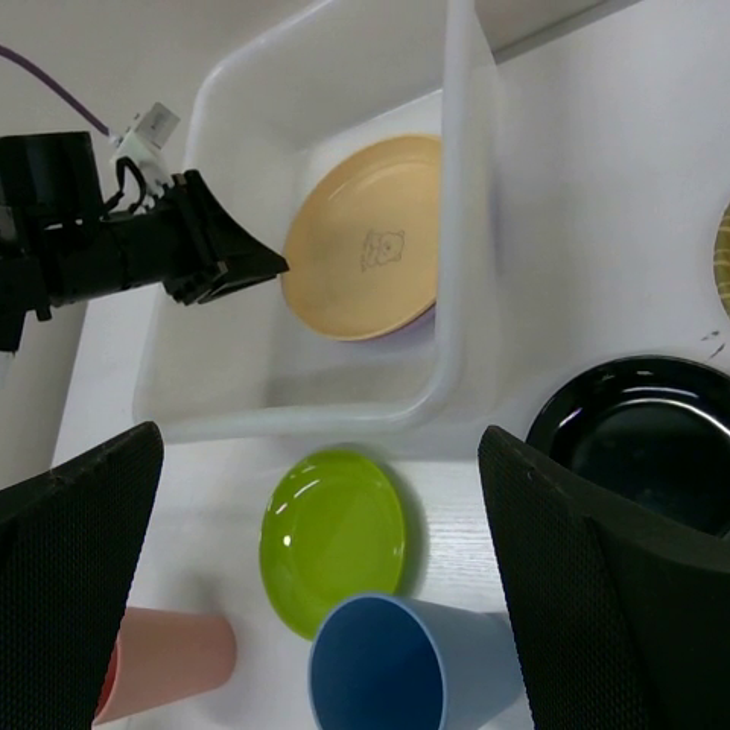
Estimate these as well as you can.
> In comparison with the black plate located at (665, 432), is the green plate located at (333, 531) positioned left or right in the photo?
Left
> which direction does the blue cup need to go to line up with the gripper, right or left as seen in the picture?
Left
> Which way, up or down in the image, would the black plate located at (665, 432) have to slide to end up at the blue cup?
Down
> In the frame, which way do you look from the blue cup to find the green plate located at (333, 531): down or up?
Up
